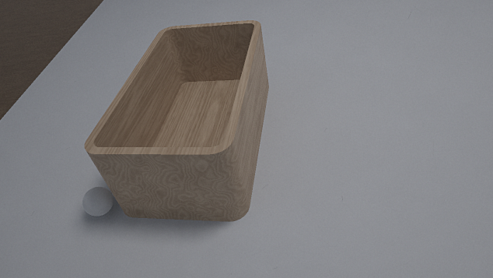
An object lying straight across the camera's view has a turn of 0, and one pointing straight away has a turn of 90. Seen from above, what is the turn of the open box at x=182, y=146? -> 82 degrees
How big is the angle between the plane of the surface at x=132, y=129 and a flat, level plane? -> 90 degrees
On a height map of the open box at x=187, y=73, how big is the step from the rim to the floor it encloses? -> 72 mm
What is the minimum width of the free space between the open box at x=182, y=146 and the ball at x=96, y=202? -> 5 mm
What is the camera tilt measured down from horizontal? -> 43 degrees
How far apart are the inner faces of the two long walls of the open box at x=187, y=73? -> 101 mm
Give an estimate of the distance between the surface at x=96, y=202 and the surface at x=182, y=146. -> 95 mm
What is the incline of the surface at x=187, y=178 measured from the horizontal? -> 90 degrees
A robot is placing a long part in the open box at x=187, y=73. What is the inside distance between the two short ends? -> 184 mm
